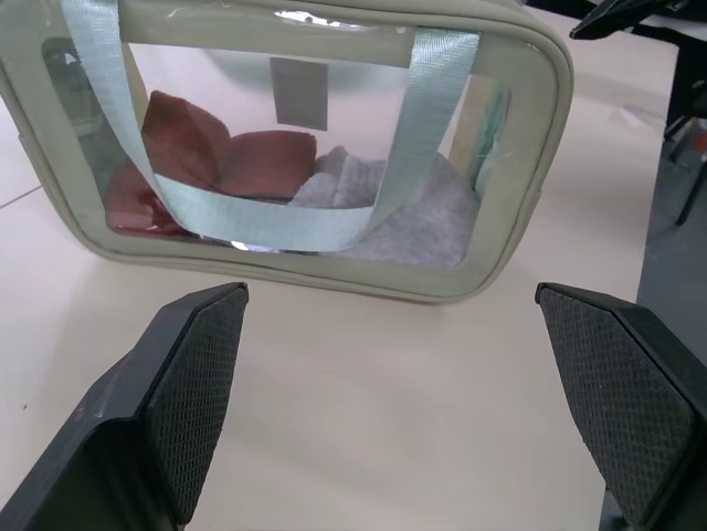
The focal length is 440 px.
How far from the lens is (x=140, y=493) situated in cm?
6.1

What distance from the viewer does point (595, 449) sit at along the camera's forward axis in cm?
7.8

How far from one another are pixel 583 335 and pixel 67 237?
11.58 inches

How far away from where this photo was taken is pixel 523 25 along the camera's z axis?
0.515 feet

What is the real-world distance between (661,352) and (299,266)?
0.662 ft

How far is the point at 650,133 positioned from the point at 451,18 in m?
0.392

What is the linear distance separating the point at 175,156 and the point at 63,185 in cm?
6.5

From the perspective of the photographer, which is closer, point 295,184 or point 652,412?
point 652,412

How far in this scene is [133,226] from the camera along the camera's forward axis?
24.5 centimetres

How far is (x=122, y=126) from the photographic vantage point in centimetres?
18.7

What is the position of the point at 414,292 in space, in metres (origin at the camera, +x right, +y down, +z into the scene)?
(0.036, 0.012, 0.257)

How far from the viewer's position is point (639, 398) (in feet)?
0.222

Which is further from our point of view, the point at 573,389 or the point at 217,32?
the point at 217,32

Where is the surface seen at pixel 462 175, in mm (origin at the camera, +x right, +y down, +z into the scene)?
(58, -52, 231)

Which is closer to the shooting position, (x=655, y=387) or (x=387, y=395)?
(x=655, y=387)

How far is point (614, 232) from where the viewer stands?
0.316 metres

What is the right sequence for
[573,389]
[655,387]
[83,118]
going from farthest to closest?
[83,118] > [573,389] > [655,387]

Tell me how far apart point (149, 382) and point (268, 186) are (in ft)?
0.633

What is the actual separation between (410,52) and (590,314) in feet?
0.408

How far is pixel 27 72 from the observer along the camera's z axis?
19.0 cm

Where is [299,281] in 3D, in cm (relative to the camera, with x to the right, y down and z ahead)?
(-3.1, 0.6, 25.6)

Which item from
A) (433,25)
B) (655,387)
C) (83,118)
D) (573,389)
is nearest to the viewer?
(655,387)

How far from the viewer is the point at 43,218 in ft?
0.920
